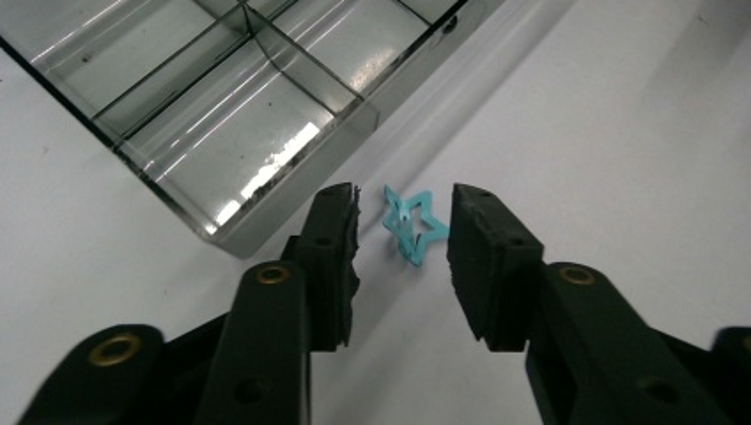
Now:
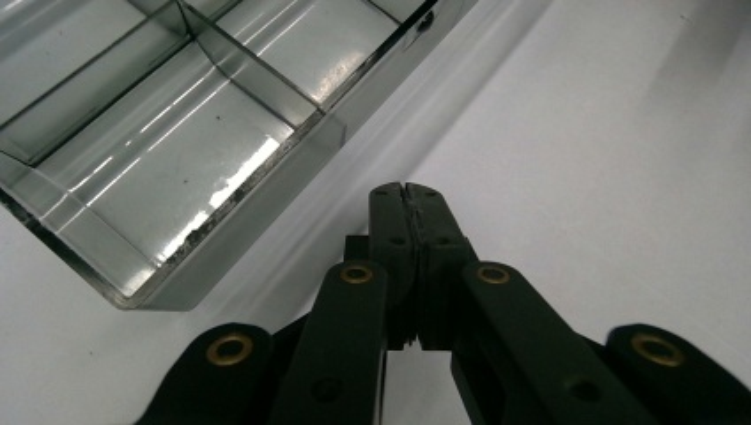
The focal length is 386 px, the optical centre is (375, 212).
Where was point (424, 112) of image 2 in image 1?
[448, 103]
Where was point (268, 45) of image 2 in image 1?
[315, 42]
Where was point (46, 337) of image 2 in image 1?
[133, 276]
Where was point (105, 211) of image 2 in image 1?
[177, 180]
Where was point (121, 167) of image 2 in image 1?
[191, 143]
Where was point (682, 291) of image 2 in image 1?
[680, 272]
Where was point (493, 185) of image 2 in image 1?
[507, 169]
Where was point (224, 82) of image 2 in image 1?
[276, 74]
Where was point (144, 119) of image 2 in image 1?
[209, 104]
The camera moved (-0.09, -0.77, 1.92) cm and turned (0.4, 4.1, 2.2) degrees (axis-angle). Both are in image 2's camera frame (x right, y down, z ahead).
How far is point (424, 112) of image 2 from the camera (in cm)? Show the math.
In image 1: (448, 103)
Lens distortion: small
With the camera's turn undone = (448, 103) rotated by (-0.4, -4.1, -2.2) degrees = (416, 105)
Disparity in x = 416 - 424 = -8 px, too small to triangulate
Estimated depth ≈ 13.7 cm
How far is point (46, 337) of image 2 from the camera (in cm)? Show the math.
In image 1: (133, 276)
Lens distortion: small
With the camera's turn undone = (133, 276) rotated by (-0.4, -4.1, -2.2) degrees = (95, 292)
Disparity in x = 95 - 46 = 49 px
Pixels from centre = 95 - 375 = -280 px
Depth = (focal length * move right - pixels from centre * move ahead) / disparity = (386 * (-0.09) - (-280) * 1.92) / 49 = (-34.74 - (-537.6)) / 49 = 502.86 / 49 = 10.3 cm
